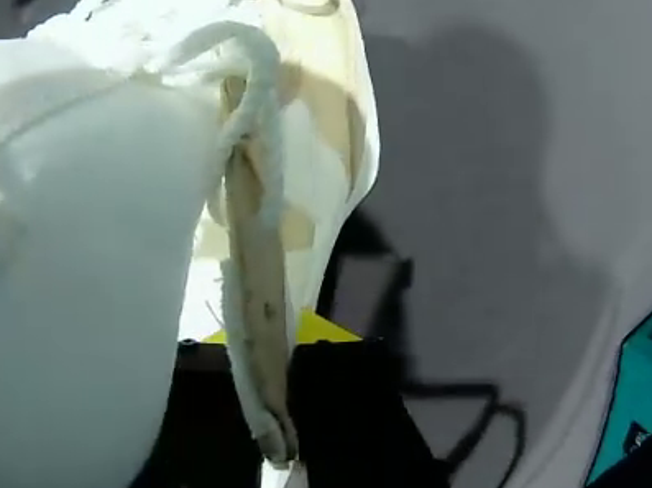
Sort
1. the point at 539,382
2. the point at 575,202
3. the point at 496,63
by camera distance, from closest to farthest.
the point at 496,63 < the point at 575,202 < the point at 539,382

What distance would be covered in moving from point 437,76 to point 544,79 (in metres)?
0.079

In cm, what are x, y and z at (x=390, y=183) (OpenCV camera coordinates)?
(3.5, -3.2, 18.5)

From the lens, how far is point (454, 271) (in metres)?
0.198

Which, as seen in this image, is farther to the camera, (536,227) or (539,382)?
(539,382)

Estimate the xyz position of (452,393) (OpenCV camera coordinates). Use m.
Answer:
(0.091, 0.108, 0.220)

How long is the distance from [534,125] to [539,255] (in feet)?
0.266

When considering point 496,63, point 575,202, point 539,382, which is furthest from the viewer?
point 539,382

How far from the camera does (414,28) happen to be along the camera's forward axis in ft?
0.540

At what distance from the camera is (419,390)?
21.8 centimetres

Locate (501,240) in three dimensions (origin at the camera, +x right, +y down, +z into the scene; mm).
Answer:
(108, 2, 194)

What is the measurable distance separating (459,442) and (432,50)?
280 millimetres

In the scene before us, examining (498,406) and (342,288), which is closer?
(342,288)

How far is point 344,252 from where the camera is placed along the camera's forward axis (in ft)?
0.634

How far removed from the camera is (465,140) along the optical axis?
0.591 feet

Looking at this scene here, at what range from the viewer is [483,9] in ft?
0.529

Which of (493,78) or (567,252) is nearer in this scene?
(493,78)

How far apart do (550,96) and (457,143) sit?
80mm

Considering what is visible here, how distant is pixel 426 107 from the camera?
0.576 ft

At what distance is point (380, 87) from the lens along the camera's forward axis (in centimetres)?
17.2

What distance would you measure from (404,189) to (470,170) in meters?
0.041

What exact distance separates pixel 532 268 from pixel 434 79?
0.134 m

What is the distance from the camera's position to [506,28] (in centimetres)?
16.4
